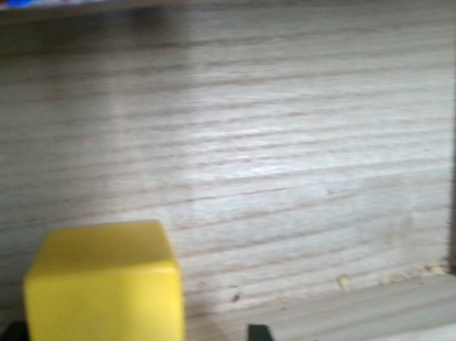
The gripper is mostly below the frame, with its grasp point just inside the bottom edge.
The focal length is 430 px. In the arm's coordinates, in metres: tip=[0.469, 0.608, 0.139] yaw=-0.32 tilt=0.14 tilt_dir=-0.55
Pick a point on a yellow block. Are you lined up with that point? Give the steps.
Yellow block: at (106, 312)
Spot straight below the gripper: (143, 340)
Error right in the picture: about -0.013 m
Error up in the picture: about 0.023 m
Picture right, in the arm's axes = (cos(yaw), sin(yaw)) = (cos(-0.32), sin(-0.32)) = (0.949, -0.315)
Picture up, in the arm's axes = (-sin(yaw), cos(yaw)) = (0.315, 0.949)
Move = error right * picture right + error up * picture up = -0.013 * (0.949, -0.315) + 0.023 * (0.315, 0.949) = (-0.005, 0.026) m
Goal = tip + move = (0.469, 0.608) + (-0.005, 0.026) = (0.464, 0.634) m
Length of the move = sqrt((-0.005)^2 + 0.026^2) = 0.026 m
Lined up (within 0.02 m)? 0.026 >= 0.02, so no
